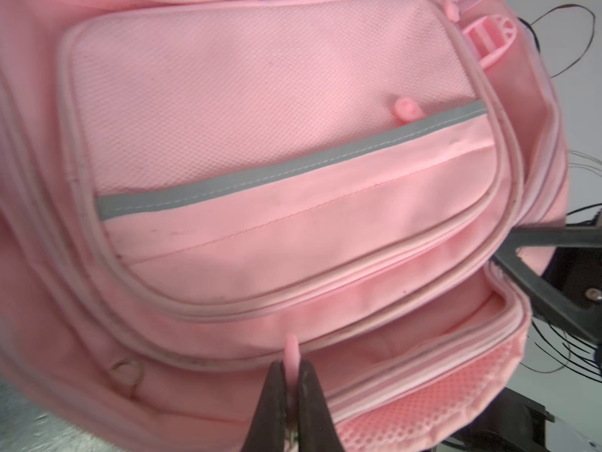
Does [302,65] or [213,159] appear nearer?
[213,159]

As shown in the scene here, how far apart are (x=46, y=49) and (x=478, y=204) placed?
0.211 metres

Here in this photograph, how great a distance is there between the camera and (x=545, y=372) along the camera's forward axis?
0.558 metres

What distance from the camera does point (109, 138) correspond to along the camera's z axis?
101 mm

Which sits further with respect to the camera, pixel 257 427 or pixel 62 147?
pixel 62 147

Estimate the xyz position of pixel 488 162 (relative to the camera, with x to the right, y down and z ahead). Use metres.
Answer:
(0.101, -0.032, 0.141)

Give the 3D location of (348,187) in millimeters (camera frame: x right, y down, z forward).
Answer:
(22, -17, 121)

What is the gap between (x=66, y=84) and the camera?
0.099 meters

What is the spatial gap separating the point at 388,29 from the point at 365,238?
122 mm

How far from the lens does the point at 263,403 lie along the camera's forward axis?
0.070 m

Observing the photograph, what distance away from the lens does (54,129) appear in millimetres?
99

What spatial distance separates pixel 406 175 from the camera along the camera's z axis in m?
0.129

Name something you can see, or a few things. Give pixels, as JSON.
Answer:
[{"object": "mesh", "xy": [446, 389]}]

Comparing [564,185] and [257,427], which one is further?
[564,185]

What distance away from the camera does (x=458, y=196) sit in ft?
0.435

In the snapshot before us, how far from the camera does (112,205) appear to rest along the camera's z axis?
0.312 ft

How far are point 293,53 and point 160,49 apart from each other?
0.210 ft
